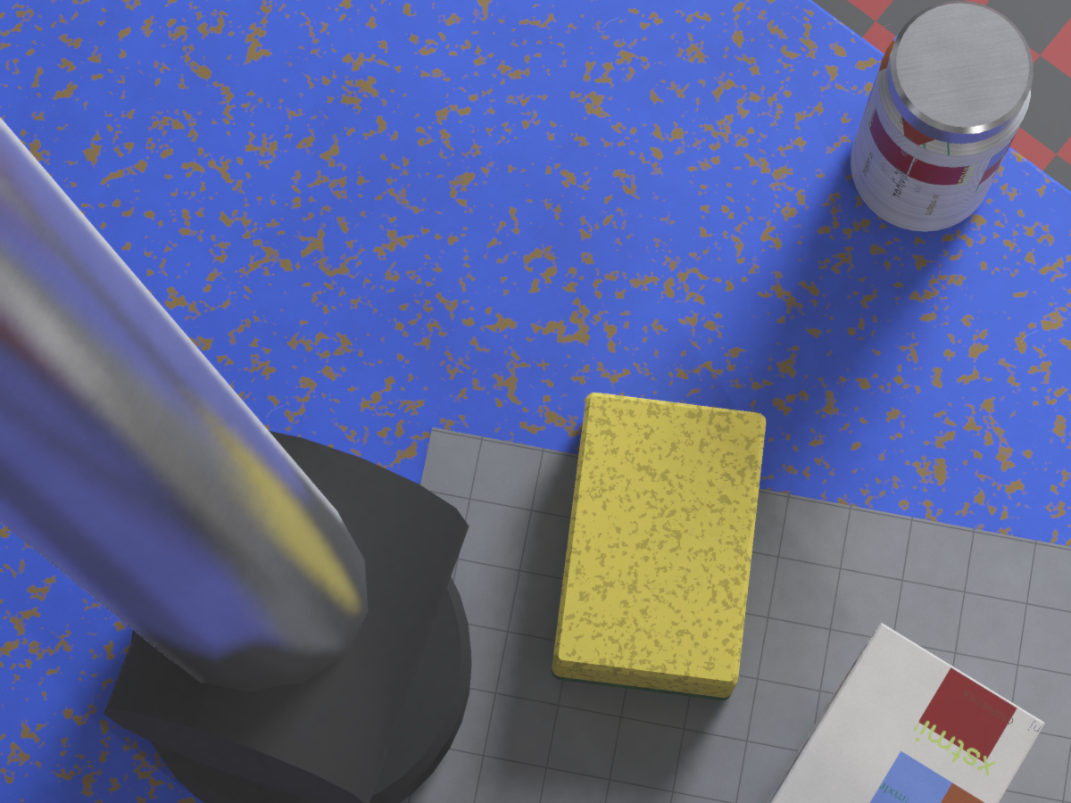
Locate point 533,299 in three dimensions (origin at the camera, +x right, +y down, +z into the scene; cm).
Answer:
(-0.1, -4.3, 123.1)

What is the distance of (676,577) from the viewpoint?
45.82 inches

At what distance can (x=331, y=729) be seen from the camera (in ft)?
3.397

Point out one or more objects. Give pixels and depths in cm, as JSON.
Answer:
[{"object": "jar", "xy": [942, 115], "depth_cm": 113.0}]

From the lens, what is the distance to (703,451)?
1.178 meters

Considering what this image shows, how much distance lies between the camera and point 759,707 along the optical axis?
1.185m

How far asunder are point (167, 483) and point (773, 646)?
407 mm

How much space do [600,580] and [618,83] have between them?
0.756 ft

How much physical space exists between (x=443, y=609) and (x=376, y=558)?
0.377 feet

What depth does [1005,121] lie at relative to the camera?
113.2 centimetres

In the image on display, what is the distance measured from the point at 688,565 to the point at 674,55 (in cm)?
23.7

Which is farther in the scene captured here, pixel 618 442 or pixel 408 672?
pixel 618 442

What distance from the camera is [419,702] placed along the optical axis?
1.148 meters

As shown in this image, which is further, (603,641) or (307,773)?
(603,641)

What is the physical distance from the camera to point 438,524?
1.069 m

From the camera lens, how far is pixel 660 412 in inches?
46.55

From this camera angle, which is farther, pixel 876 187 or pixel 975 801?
pixel 876 187

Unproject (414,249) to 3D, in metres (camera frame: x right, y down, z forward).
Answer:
(-0.052, -0.065, 1.237)
